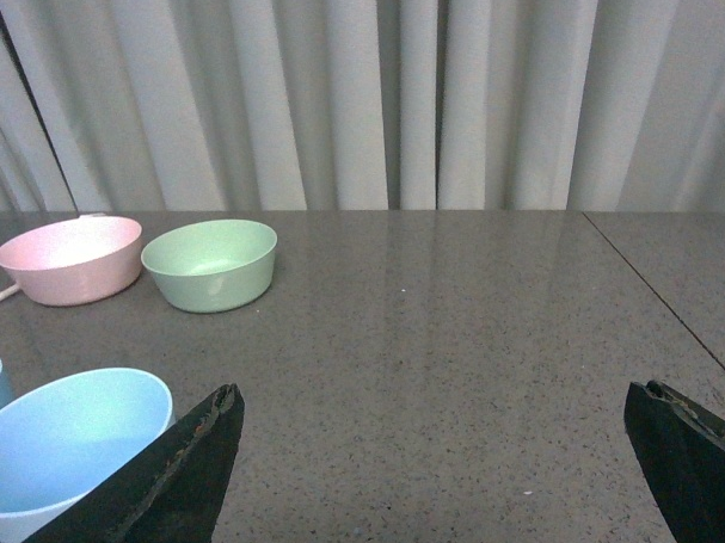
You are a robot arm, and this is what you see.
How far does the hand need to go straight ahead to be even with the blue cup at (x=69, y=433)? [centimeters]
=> Something like 8.8 centimeters.
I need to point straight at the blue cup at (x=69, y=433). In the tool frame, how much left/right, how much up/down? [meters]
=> Shift 0.162 meters to the left and 0.108 meters down.
